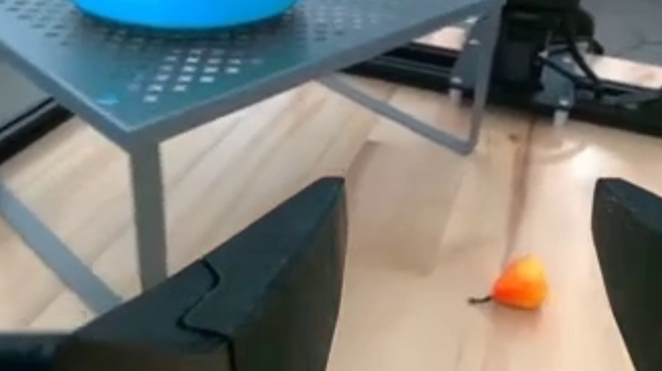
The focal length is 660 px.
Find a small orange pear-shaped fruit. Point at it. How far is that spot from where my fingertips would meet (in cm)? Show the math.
Where the fingertips would meet: pixel (475, 213), depth ≈ 11.0 cm
Small orange pear-shaped fruit: pixel (519, 291), depth ≈ 42.0 cm
Forward = object depth − fingertip depth = 42.0 − 11.0 = 31.0 cm
Right of the fingertips ≈ 5.7 cm
Down from the fingertips ≈ 10.5 cm
Distance = √(forward² + right² + down²) = √(31.0² + 5.7² + 10.5²) = 33.2 cm
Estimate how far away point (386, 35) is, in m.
0.416
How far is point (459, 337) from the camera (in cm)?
40.2
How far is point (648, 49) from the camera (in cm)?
297.5
